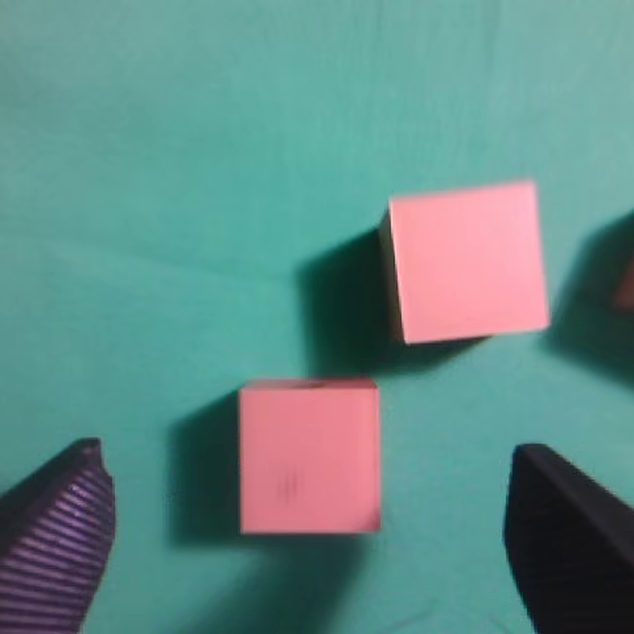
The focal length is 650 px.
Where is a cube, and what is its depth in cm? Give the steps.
Pixel: (307, 432)
Opposite edges: (241, 456), (379, 456)
Apparent size = 379 − 241 = 138 px
Physical size ≈ 2.9 cm
Depth = focal length × physical size ÷ apparent size = 650 × 2.9 ÷ 138 = 13.7 cm
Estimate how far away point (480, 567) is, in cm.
16.5
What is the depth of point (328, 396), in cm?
13.4
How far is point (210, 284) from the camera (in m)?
0.167
